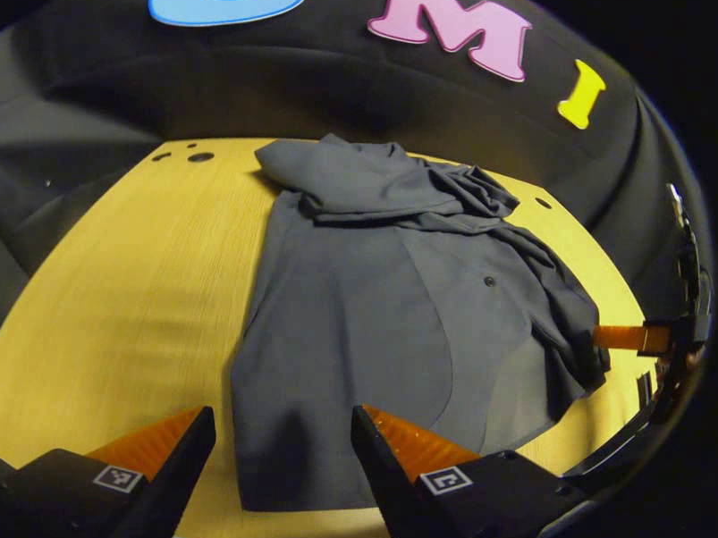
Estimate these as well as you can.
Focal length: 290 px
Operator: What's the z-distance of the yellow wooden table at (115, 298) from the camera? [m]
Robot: 0.221m.
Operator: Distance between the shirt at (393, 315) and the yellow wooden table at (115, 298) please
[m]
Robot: 0.294m.
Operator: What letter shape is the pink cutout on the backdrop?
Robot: The letter M
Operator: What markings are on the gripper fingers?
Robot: Black and white square tags
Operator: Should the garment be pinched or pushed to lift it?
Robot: Pinched
